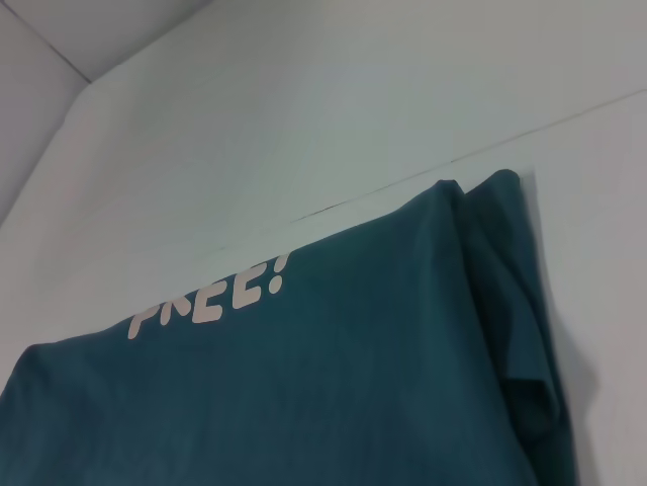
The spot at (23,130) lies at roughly 109.8 cm from the camera.
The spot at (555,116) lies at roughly 38.9 cm from the camera.
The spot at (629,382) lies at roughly 26.9 cm from the camera.
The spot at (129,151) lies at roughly 84.0 cm from the camera.
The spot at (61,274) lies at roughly 73.2 cm from the camera.
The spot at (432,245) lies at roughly 34.3 cm from the camera.
